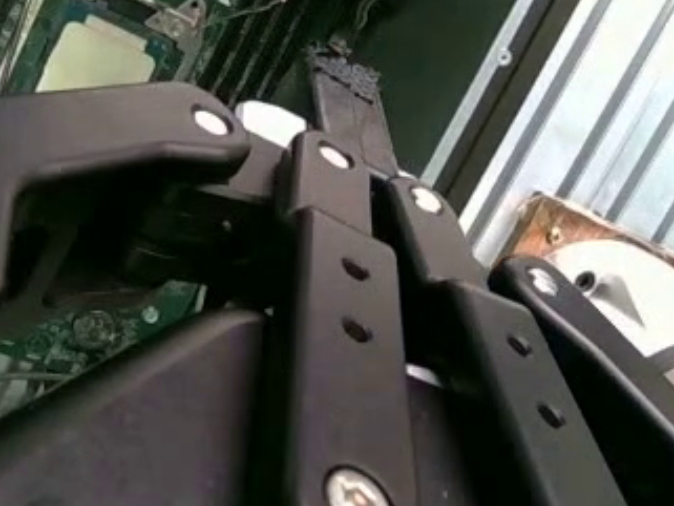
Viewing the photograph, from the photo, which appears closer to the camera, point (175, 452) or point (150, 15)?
point (175, 452)

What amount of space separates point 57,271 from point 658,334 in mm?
390

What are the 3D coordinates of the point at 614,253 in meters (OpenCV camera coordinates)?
(0.155, -0.001, 0.488)

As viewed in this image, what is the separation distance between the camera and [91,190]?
96mm

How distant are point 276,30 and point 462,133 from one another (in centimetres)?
14.8

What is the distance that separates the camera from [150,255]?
10.9 centimetres

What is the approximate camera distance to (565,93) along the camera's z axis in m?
0.463

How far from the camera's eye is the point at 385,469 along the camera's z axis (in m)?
0.073

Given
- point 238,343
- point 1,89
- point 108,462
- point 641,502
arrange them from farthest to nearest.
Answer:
point 1,89
point 641,502
point 238,343
point 108,462

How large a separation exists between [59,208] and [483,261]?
0.412 m

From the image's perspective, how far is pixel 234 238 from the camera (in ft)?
0.376

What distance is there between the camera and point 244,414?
0.080 meters

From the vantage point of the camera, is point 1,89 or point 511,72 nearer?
point 511,72

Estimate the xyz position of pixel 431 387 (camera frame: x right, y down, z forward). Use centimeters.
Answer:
(1.1, 1.6, 10.2)

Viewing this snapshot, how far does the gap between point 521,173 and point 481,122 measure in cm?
22.5

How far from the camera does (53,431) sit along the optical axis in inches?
2.65

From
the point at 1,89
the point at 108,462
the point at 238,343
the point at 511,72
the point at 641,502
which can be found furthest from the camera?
the point at 1,89

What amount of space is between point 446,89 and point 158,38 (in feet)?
0.458

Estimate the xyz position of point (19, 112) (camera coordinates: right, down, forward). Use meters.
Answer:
(-0.037, -0.016, 0.093)

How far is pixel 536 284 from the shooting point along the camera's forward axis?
12.7 centimetres

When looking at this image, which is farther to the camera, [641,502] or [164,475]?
[641,502]

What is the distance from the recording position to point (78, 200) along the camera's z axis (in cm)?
9.6
